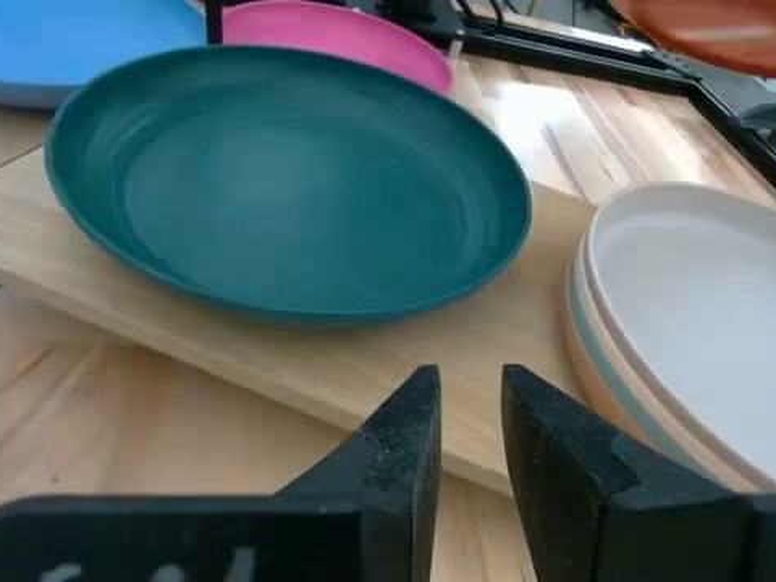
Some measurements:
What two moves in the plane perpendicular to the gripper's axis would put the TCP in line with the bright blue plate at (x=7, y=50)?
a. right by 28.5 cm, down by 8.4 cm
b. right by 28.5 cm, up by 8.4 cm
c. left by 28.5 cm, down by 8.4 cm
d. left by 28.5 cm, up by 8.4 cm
d

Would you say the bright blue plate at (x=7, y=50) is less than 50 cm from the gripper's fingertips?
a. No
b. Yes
b

